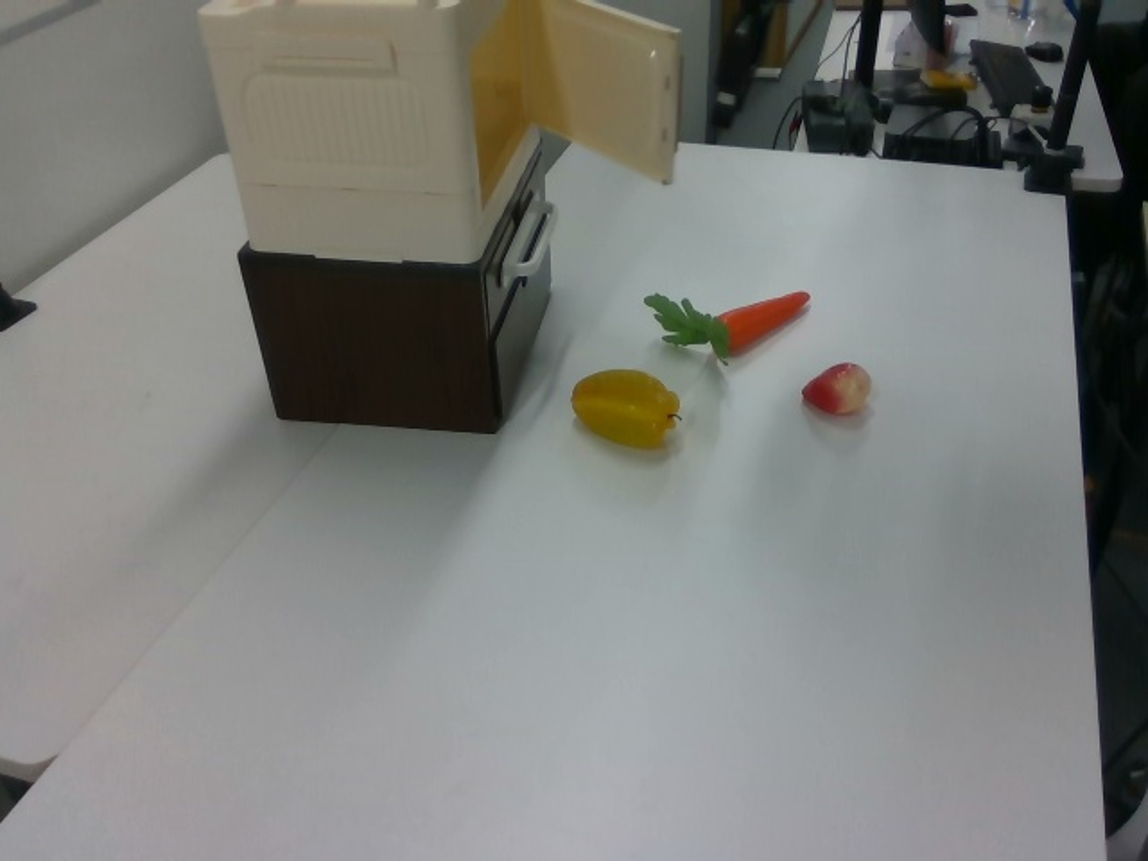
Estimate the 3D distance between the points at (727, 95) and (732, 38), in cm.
6.8
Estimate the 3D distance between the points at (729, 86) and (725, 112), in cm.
3.5
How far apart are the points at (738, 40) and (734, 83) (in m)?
0.046
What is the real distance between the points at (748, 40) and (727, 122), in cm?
9.7
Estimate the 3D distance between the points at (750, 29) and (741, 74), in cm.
4.2
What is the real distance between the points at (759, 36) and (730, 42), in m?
0.050
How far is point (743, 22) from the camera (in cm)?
103.4
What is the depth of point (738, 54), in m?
1.026
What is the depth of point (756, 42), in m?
1.058
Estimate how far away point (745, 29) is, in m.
1.026
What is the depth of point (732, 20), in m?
1.055
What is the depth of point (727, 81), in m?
1.054
